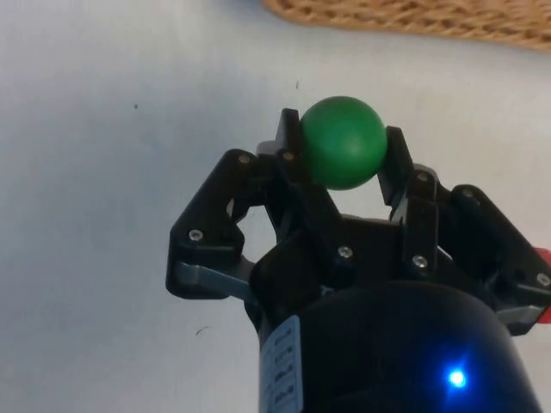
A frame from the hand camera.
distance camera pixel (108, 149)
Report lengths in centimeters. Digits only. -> 38.5
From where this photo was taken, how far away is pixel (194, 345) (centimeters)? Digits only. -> 50.2
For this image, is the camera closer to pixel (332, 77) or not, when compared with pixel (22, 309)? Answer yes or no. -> Yes.
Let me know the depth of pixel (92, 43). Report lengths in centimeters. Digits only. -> 34.4
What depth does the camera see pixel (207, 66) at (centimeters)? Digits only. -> 35.8
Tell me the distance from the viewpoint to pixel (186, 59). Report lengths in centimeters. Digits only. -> 35.5
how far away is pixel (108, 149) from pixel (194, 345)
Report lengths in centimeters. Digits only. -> 21.3
